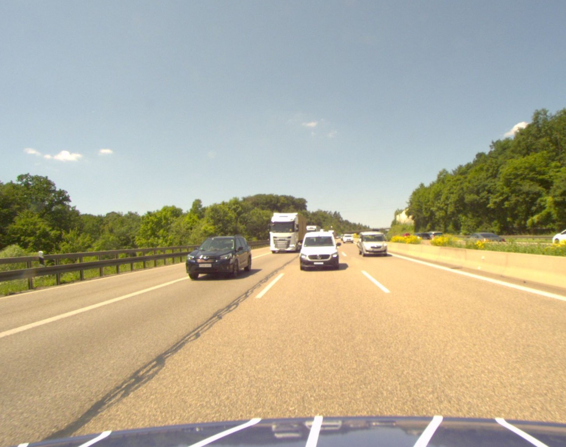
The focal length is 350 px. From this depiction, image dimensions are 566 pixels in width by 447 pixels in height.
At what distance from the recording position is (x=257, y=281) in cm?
1339

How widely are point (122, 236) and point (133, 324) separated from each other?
60.2m

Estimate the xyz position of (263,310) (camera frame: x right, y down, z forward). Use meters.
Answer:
(-0.41, 2.04, 8.18)

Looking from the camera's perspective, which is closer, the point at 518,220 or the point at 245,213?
the point at 518,220

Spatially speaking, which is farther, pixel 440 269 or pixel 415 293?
pixel 440 269

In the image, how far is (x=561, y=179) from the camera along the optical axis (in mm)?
38144

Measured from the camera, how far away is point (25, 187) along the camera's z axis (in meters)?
79.5

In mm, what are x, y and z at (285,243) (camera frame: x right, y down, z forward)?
(425, 1997, 34030)

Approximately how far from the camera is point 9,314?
29.7 feet

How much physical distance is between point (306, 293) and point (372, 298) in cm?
212

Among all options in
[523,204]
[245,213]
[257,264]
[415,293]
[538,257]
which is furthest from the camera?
[245,213]

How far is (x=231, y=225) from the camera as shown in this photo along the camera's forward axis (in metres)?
56.6

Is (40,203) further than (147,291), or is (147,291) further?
(40,203)

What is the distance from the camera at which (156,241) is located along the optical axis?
161ft

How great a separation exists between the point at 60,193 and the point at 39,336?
83.6 m

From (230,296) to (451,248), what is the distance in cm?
1293

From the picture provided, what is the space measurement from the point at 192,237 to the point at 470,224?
166 ft

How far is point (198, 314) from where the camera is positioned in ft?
26.7

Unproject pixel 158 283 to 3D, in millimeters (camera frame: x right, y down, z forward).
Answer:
(-4671, 2350, 14094)

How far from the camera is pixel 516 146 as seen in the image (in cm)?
7331

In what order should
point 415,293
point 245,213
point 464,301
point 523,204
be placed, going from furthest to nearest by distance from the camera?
point 245,213, point 523,204, point 415,293, point 464,301

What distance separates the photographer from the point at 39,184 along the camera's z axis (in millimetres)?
78831

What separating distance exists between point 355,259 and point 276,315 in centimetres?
1675
